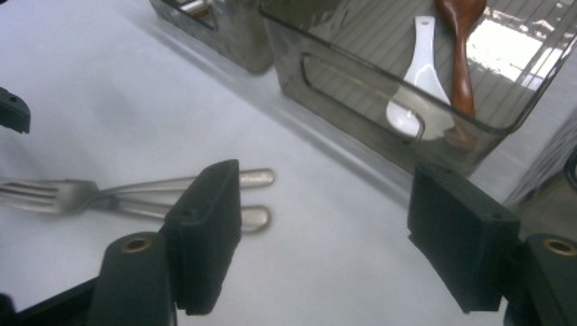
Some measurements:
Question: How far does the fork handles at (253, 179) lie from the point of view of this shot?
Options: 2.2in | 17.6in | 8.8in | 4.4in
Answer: 8.8in

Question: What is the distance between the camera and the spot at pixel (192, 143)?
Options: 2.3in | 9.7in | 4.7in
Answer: 9.7in

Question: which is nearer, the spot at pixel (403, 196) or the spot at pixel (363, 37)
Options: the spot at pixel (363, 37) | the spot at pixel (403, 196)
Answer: the spot at pixel (403, 196)

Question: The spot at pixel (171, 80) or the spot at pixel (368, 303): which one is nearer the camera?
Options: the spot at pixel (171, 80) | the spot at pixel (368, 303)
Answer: the spot at pixel (368, 303)

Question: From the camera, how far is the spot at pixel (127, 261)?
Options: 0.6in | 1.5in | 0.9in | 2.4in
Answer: 2.4in

